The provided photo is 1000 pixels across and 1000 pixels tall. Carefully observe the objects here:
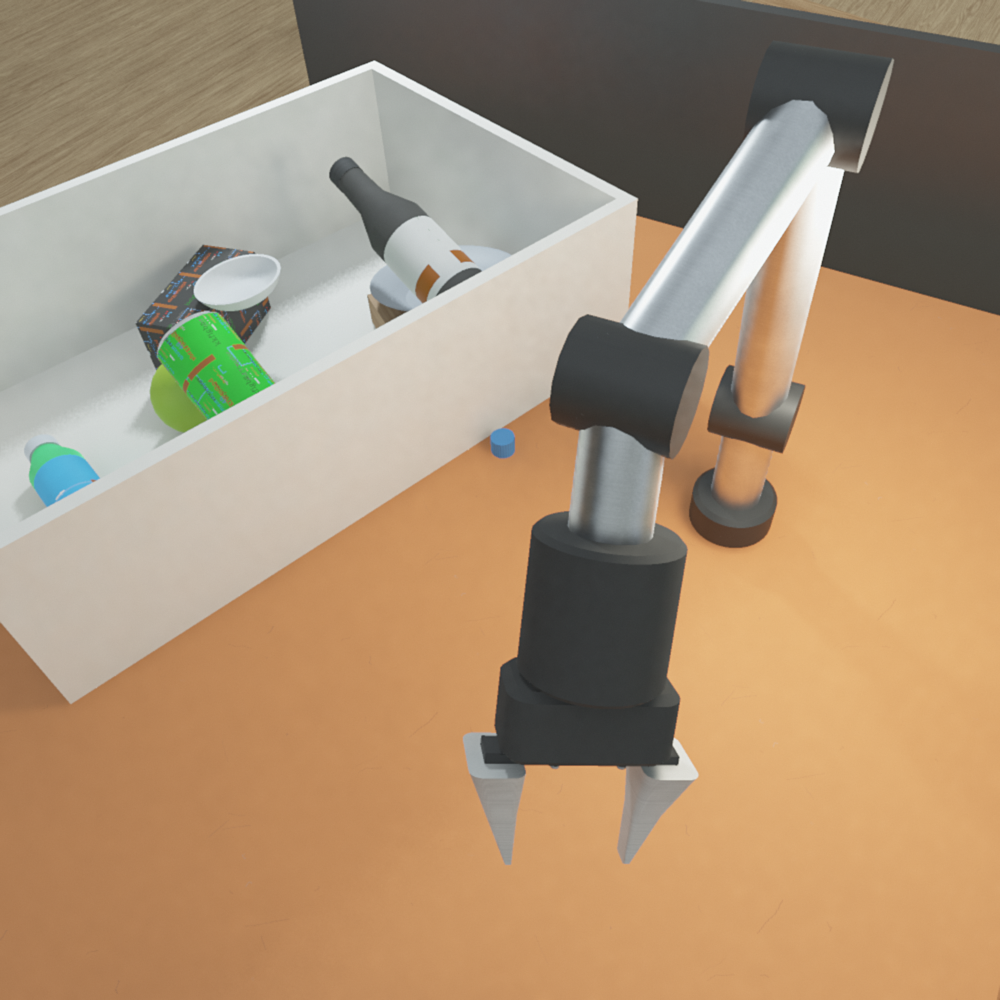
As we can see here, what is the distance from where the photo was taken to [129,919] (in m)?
0.57

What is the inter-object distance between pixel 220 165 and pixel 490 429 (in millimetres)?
409

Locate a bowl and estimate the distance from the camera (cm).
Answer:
[238,282], 88.8 cm

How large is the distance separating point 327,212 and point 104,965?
2.627 ft

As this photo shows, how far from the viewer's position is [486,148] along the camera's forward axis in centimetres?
89.6

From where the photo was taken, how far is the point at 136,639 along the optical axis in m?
0.68

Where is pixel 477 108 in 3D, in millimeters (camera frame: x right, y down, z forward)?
(-32, -549, 1248)

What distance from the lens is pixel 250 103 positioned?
8.977ft

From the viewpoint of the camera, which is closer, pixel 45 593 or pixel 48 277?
pixel 45 593

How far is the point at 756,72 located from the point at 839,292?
0.915ft

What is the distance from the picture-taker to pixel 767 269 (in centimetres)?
52.3

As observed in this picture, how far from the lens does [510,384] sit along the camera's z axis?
81.8 cm

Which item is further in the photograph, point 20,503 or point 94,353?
point 94,353

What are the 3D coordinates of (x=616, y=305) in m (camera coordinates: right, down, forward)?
(0.113, -0.188, 0.860)

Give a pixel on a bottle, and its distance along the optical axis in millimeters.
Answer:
[404,235], 805 millimeters

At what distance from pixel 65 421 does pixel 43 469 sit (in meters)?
0.12

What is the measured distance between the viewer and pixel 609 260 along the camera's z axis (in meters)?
0.81

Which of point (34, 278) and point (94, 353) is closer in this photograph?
point (34, 278)

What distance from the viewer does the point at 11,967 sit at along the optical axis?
0.56m
